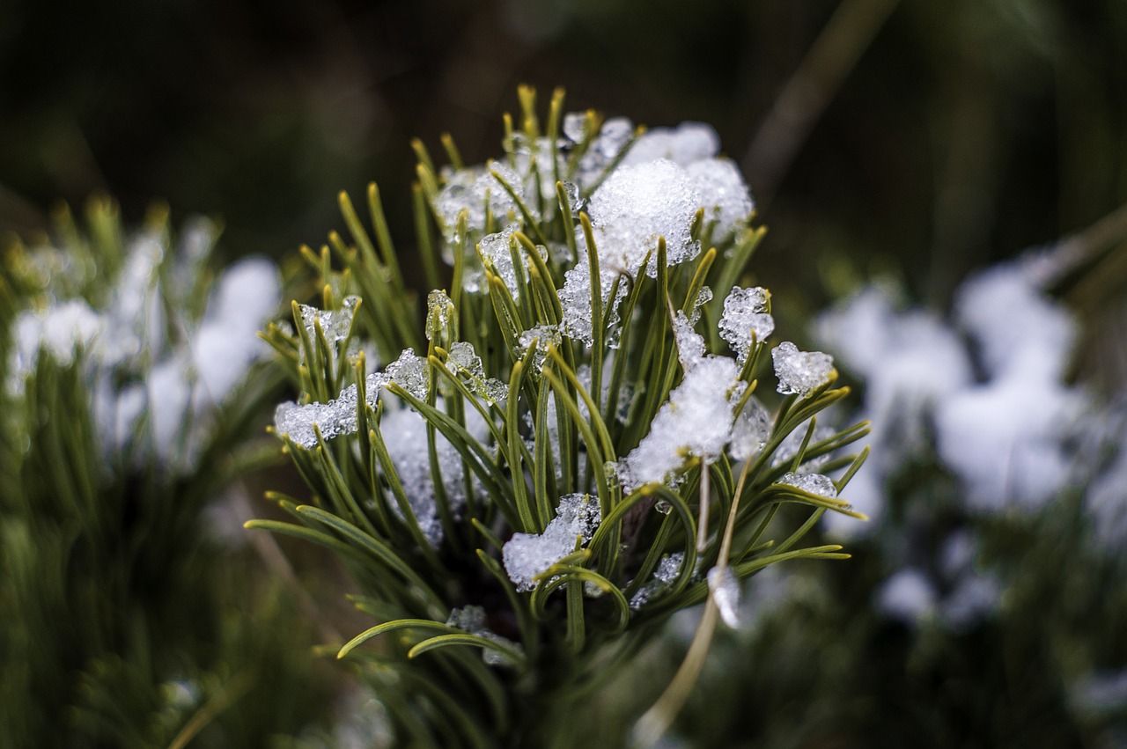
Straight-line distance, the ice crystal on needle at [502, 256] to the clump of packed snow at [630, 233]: 1.7 centimeters.
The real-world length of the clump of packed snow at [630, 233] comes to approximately 2.6 centimeters.
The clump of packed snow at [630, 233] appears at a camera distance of 13.9 centimeters.
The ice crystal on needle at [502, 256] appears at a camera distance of 14.3 centimeters.
